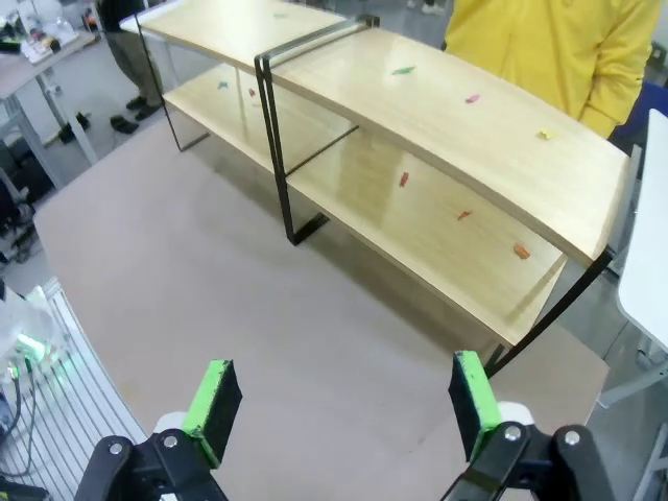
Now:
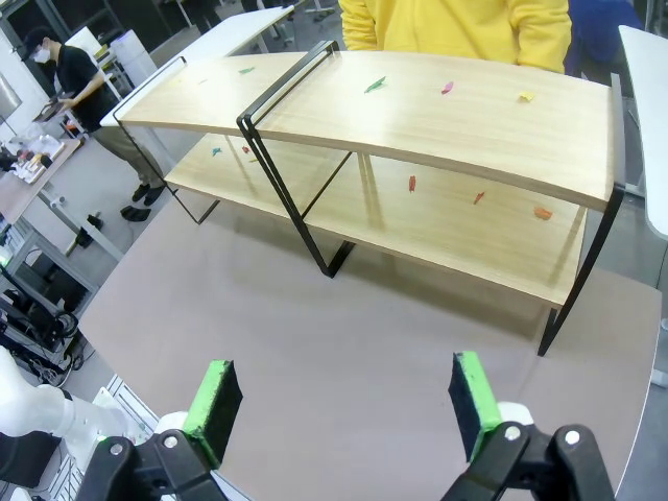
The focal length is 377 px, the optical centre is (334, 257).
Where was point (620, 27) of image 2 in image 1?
[651, 110]
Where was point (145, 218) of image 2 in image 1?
[131, 132]
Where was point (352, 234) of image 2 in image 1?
[330, 209]
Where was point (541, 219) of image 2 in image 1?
[518, 257]
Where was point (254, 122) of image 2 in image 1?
[271, 65]
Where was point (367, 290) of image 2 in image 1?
[325, 269]
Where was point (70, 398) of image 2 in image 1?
[4, 289]
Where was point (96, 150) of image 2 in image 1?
[107, 52]
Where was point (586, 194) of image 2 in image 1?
[574, 246]
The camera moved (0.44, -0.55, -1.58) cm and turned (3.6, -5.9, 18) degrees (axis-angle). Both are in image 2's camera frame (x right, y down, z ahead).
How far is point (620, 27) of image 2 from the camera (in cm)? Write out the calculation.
Same point in image 1: (651, 110)
Lens distortion: too large to triangulate
Estimated depth: about 88.2 cm
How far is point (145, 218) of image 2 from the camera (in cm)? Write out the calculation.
Same point in image 1: (131, 132)
Lens distortion: too large to triangulate
Estimated depth: about 234.4 cm
